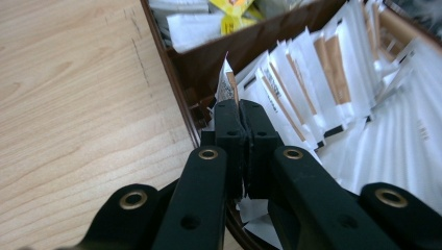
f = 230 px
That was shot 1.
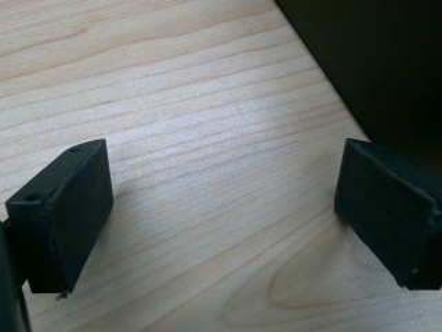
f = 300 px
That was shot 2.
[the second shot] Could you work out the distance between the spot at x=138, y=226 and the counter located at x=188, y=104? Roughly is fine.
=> 50 millimeters
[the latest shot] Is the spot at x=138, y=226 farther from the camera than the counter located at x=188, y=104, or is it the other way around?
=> the counter located at x=188, y=104
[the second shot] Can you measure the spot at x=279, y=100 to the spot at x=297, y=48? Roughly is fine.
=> 31 millimeters
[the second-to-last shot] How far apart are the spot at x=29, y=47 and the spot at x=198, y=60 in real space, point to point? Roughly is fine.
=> 210 millimeters
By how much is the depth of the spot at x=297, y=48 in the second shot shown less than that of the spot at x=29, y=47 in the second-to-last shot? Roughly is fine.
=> 97 millimeters
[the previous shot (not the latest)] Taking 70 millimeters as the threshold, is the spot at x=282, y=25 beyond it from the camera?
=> yes
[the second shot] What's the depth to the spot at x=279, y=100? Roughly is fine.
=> 121 millimeters
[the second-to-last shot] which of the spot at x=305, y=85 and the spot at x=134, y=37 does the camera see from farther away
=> the spot at x=134, y=37
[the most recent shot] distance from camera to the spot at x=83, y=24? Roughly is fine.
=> 133 millimeters
